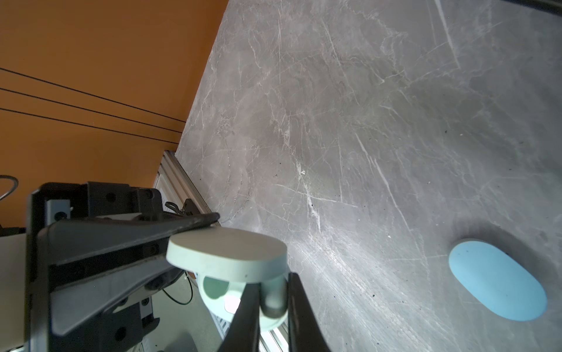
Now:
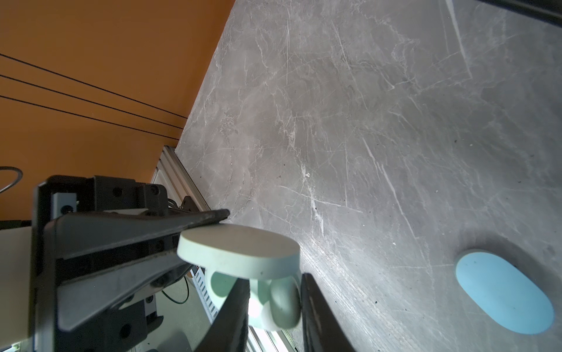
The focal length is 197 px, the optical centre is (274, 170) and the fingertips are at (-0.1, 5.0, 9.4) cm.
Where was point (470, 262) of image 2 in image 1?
[462, 251]
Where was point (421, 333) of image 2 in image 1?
[419, 324]
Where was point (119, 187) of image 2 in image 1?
[112, 192]
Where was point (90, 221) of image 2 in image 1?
[82, 228]
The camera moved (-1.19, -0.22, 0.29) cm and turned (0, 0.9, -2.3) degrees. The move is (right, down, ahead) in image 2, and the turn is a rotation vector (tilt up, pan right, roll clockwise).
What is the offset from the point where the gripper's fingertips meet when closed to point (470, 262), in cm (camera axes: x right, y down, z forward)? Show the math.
Match in image 1: (462, 251)
Lens distortion: small
With the camera's turn undone = (462, 251) rotated by (0, -0.9, 2.3) degrees = (453, 257)
Parallax in x = 453 − 470 = -17 px
Pixels from centre = 453 − 274 = 179 px
Depth = (focal length × move right − pixels from centre × move ahead) / parallax = (197 × (-1.19) − 179 × 0.29) / (-17) = (-234.43 − 51.91) / (-17) = -286.34 / (-17) = 16.8 cm
Right of the camera ≈ 16.8 cm
Down from the camera ≈ 7.4 cm
From the fingertips = (right, down, depth) − fingertips = (16.8, 7.4, 16.8) − (-0.1, 5.0, 9.4) = (16.9, 2.4, 7.4) cm
Is that point where the fingertips would close? no
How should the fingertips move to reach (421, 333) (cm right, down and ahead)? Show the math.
Match in image 1: (419, 324)
Lens distortion: small
With the camera's turn undone = (419, 324) rotated by (0, -0.9, 2.3) degrees = (408, 328)
Parallax in x = 408 − 421 = -13 px
Pixels from centre = 408 − 274 = 134 px
Depth = (focal length × move right − pixels from centre × move ahead) / parallax = (197 × (-1.19) − 134 × 0.29) / (-13) = (-234.43 − 38.86) / (-13) = -273.29 / (-13) = 21.0 cm
Right of the camera ≈ 15.7 cm
Down from the camera ≈ 16.3 cm
From the fingertips = (right, down, depth) − fingertips = (15.7, 16.3, 21.0) − (-0.1, 5.0, 9.4) = (15.8, 11.3, 11.6) cm
Is that point where the fingertips would close? no
